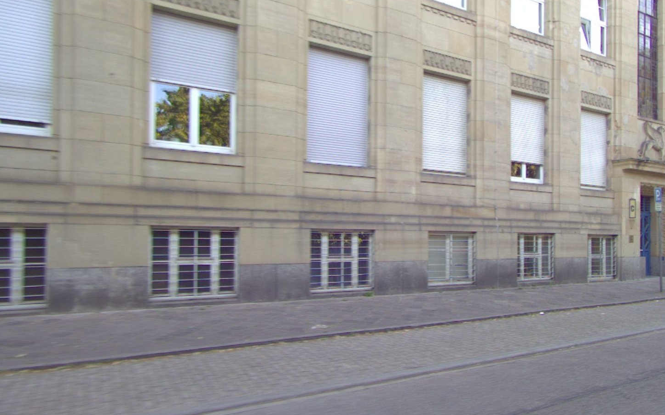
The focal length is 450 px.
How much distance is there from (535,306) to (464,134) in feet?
17.6

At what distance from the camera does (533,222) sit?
13440 millimetres

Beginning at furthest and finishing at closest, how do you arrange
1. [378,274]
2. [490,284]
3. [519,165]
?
1. [519,165]
2. [490,284]
3. [378,274]

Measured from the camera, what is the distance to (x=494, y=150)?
13.0 metres

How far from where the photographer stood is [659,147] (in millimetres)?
16950

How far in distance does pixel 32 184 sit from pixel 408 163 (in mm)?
7875

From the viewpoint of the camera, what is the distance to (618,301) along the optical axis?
10784 mm

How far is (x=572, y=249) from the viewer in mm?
14137

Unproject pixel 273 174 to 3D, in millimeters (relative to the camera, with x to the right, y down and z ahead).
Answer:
(-1265, -676, 10018)

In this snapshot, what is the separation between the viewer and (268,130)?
395 inches

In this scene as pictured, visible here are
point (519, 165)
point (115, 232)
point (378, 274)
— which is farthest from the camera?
point (519, 165)

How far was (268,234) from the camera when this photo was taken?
9797 millimetres

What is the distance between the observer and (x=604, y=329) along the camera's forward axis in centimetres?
757

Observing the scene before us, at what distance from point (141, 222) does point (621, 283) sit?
44.8 ft

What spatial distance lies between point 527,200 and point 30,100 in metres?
12.6

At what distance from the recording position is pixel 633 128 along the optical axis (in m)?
16.3

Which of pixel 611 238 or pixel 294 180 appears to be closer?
pixel 294 180

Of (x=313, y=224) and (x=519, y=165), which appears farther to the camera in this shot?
(x=519, y=165)

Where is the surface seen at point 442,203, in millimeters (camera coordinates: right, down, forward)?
(2938, -100, 11986)

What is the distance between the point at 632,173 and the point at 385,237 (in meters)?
10.7

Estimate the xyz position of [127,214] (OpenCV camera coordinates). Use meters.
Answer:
(-3.78, 0.14, 8.68)

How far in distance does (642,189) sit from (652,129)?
2187mm

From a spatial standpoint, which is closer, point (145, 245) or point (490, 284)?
point (145, 245)
